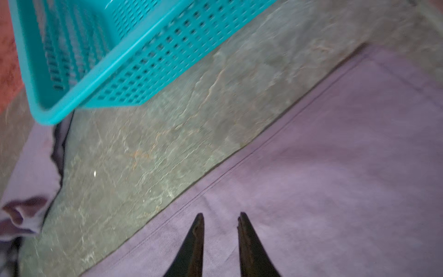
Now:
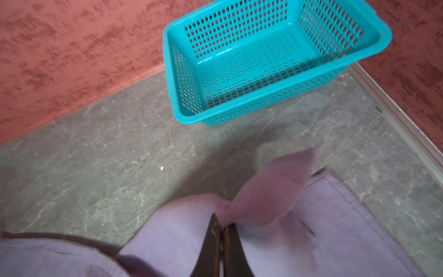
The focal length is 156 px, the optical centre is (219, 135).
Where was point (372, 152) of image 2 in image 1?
[395, 91]
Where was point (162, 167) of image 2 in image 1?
[95, 173]
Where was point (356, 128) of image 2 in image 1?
[365, 51]
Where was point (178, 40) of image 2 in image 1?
out of view
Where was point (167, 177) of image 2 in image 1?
[102, 184]
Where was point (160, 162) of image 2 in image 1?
[92, 166]
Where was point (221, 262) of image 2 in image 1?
on the gripper
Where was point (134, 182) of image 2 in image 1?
[70, 196]
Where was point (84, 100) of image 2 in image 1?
out of view
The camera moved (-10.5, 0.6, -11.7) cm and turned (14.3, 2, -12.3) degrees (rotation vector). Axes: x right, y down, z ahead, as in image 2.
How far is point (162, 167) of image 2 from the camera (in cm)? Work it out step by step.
Match in image 1: (95, 173)
Lens distortion: small
Corrected for the turn = (95, 173) rotated by (-14.3, -2, 12.3) degrees = (65, 187)
Disparity in x = 65 - 162 = -97 px
Pixels from centre = 65 - 219 = -154 px
Depth = (focal length * move right - pixels from centre * move ahead) / disparity = (156 * (-10.5) - (-154) * (-11.7)) / (-97) = (-1638 - 1801.8) / (-97) = -3439.8 / (-97) = 35.5 cm
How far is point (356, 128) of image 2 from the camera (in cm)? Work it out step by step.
Match in image 1: (365, 51)
Lens distortion: small, but non-square pixels can throw off triangulation
Estimated depth ≈ 28.7 cm
